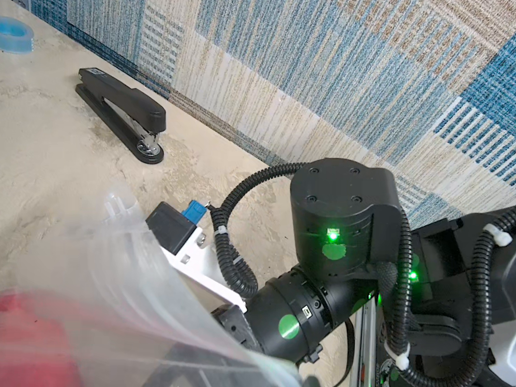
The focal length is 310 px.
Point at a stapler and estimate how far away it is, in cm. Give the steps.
Location: (102, 91)
Opposite edges: (90, 67), (157, 140)
Size in the image = √((157 - 90)² + (140 - 67)²) = 99 px
Actual size ≈ 14.1 cm
Distance = focal length · actual size / size in the image = 310 · 14.1 / 99 = 44.2 cm
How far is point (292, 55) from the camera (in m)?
0.488
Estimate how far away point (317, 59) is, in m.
0.481
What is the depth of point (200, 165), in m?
0.467
